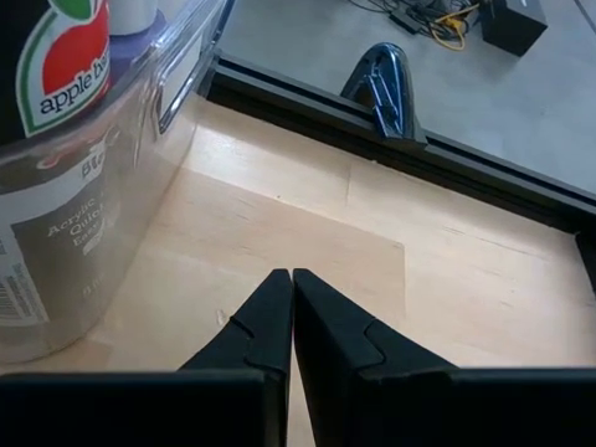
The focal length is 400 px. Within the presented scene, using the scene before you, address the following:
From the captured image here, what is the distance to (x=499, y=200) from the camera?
0.810 ft

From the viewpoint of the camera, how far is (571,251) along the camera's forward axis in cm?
25.0

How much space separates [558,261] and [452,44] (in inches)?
97.80

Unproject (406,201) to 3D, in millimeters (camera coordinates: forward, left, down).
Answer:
(226, -58, -12)

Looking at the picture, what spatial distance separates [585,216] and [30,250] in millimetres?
281

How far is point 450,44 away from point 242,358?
8.757 ft

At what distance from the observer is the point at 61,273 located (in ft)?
0.315

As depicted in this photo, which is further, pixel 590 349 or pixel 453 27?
pixel 453 27

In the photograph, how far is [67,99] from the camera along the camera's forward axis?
0.064 meters

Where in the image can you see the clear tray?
(65, 224)

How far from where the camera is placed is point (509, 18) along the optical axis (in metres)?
2.416

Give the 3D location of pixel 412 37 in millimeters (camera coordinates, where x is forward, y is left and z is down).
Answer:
(2263, -626, -1022)

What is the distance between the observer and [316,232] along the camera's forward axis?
0.192 meters

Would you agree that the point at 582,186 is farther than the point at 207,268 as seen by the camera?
Yes

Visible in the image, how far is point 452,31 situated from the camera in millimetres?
2457

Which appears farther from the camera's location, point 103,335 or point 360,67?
point 360,67

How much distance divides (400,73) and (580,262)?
151 mm

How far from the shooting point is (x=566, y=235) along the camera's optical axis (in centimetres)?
25.7
